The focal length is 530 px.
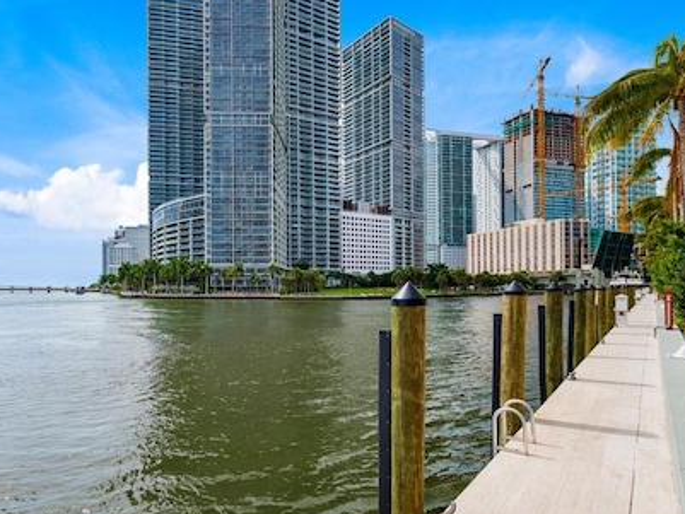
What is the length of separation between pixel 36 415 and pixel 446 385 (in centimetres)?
1225

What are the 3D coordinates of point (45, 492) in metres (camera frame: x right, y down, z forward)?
(-4.90, 3.88, 7.88)

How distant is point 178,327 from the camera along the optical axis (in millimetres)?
42734

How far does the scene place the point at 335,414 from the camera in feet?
43.7

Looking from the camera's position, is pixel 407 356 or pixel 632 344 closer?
pixel 407 356

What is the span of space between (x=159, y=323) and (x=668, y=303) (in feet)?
127

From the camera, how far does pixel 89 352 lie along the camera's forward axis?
85.6ft

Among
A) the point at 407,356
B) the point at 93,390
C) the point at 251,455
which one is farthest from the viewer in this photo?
the point at 93,390

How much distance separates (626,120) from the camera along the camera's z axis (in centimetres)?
2260

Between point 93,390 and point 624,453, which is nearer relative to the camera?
point 624,453

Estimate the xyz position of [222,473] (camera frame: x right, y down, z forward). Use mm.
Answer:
(-2158, 3903, 9028)

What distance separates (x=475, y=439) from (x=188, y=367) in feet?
44.6

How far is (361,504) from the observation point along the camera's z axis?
7742 millimetres

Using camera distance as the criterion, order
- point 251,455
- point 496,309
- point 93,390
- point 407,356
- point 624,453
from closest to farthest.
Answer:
point 407,356, point 624,453, point 251,455, point 93,390, point 496,309

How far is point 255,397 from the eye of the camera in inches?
610

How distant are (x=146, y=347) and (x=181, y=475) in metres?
21.0

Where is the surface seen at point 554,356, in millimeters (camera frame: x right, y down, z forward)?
(4612, 2240, 12310)

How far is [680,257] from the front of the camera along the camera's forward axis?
21395 mm

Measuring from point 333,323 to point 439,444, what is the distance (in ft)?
121

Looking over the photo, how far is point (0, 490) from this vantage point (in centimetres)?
793

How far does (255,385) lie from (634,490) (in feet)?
44.2

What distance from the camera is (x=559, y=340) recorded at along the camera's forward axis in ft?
40.8

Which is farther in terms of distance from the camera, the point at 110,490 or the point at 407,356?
the point at 110,490
